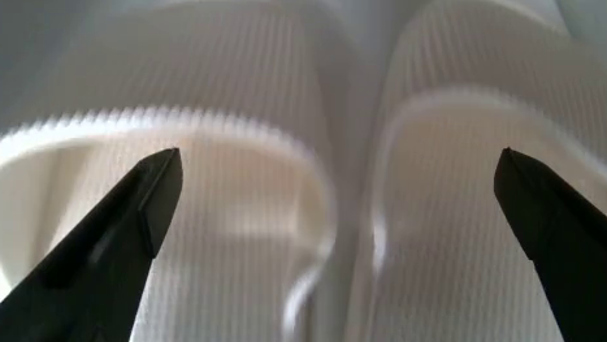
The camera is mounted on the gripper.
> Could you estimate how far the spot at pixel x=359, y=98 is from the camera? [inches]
8.6 inches.
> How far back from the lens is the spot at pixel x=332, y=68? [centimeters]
22.4 centimeters.
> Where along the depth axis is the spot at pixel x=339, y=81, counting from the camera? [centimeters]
22.2 centimeters.
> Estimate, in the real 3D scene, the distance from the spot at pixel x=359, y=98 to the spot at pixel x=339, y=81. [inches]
0.5 inches.
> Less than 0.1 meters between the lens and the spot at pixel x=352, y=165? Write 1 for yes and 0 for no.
0
